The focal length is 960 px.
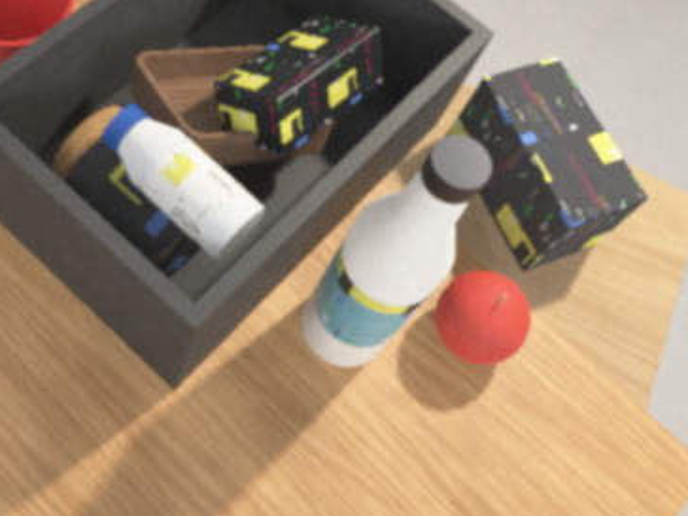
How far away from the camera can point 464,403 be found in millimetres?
672

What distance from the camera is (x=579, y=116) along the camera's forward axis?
69.4 cm

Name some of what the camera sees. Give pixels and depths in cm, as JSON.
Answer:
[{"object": "bottle", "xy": [394, 256], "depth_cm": 52.3}]

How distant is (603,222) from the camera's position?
27.05 inches

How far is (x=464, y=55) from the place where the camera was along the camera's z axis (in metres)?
0.64

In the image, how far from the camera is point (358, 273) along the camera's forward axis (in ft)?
1.80

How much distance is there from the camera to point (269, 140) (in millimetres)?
614

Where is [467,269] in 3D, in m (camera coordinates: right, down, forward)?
(0.089, 0.008, 0.716)

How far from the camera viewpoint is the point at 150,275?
0.52 metres

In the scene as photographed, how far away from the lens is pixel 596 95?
5.926ft
